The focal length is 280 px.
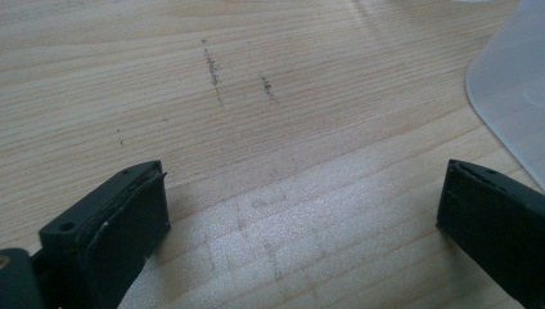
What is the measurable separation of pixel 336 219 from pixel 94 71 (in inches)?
4.95

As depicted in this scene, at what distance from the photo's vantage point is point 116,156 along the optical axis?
110 millimetres

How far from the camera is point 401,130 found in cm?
11.6

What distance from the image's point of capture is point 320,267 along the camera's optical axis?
3.63 inches

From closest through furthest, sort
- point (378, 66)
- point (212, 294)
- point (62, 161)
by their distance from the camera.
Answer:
1. point (212, 294)
2. point (62, 161)
3. point (378, 66)

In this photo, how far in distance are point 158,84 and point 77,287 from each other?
0.304 feet

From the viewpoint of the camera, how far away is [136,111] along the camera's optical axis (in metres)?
0.119

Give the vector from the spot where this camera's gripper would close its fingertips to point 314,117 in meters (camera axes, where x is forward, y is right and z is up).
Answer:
(0.006, 0.008, 0.022)

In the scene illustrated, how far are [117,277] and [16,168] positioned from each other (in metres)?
0.081

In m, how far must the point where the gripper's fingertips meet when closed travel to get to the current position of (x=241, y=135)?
0.027

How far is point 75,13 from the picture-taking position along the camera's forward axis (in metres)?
0.145

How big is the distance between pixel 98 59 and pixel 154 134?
5.3cm

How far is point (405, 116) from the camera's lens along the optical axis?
120 millimetres

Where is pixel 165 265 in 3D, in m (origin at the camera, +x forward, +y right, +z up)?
(0.093, -0.035, -0.037)

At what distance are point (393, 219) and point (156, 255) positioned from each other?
8.4 cm

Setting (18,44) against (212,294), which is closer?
(212,294)

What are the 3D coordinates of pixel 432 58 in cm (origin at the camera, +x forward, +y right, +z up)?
(13.4, 7.8, 4.6)

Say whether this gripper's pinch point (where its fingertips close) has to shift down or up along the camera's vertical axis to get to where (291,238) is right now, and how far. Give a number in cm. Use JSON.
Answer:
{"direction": "down", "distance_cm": 2.3}

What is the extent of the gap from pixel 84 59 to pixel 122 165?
62mm

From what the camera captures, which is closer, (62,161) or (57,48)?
(62,161)

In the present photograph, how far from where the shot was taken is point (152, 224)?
0.078 m

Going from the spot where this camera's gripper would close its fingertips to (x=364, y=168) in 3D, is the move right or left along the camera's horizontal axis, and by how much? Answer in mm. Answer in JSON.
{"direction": "right", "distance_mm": 26}

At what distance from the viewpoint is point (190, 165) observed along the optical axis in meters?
0.109

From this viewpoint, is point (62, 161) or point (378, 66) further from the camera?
point (378, 66)

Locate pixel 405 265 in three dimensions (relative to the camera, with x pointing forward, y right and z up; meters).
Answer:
(0.092, 0.045, -0.037)

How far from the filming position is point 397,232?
0.097m

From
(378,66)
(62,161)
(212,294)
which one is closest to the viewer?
(212,294)
